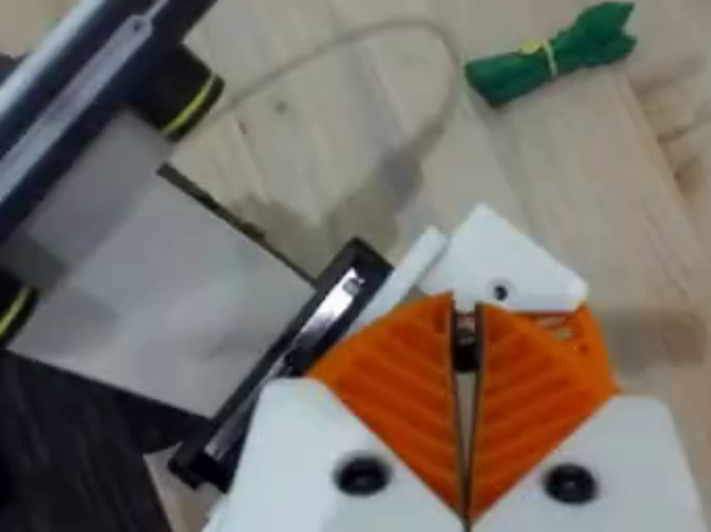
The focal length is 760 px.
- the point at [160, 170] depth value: 21.3 cm
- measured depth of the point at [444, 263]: 28.0 cm
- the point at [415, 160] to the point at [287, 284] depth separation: 19.8 cm
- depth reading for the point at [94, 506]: 122.7 cm
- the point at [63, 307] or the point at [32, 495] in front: The point at [63, 307]
